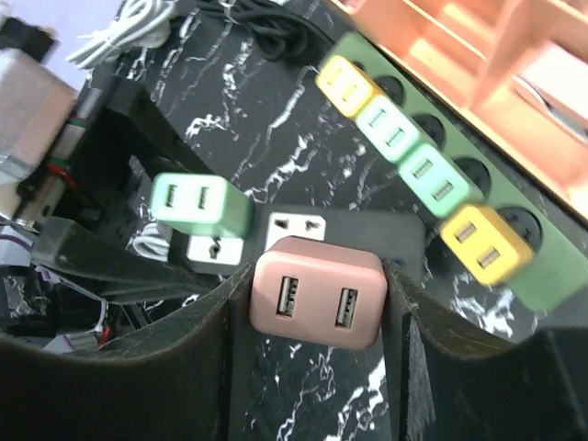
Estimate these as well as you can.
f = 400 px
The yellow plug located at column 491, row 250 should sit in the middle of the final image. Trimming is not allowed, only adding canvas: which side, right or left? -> right
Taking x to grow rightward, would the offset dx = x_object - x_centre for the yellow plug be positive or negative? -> positive
